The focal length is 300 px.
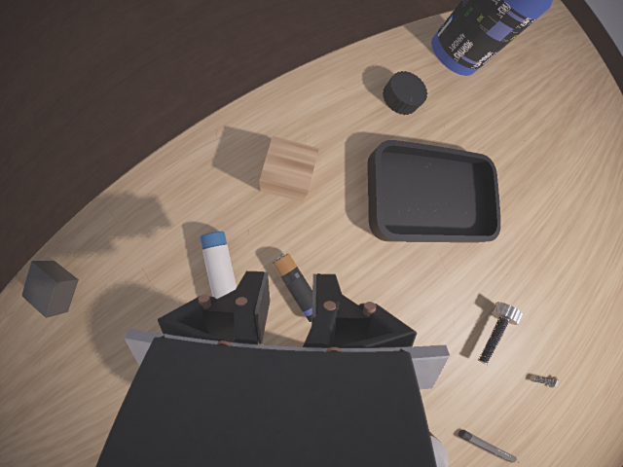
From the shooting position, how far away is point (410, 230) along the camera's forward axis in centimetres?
23.2

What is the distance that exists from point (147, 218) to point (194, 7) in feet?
4.78

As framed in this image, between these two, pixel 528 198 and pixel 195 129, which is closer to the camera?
pixel 195 129

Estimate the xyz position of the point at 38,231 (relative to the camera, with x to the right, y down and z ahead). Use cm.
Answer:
(-117.0, -1.0, 92.8)

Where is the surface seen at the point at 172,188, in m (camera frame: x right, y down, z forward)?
(-0.105, -0.034, 0.212)

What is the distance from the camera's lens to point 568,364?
10.10 inches

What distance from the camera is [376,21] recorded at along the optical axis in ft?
3.97

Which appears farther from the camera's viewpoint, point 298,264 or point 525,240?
point 525,240

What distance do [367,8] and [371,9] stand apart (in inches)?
0.81

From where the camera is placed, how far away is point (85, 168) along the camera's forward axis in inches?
38.61

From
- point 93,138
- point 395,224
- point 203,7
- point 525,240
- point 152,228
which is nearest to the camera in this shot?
point 152,228

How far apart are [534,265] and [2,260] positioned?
5.856 ft

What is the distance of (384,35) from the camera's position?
0.814 feet

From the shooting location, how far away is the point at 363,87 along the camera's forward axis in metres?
0.24

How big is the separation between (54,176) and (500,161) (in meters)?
1.47

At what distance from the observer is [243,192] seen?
21.9 centimetres

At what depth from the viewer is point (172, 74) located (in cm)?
105.8
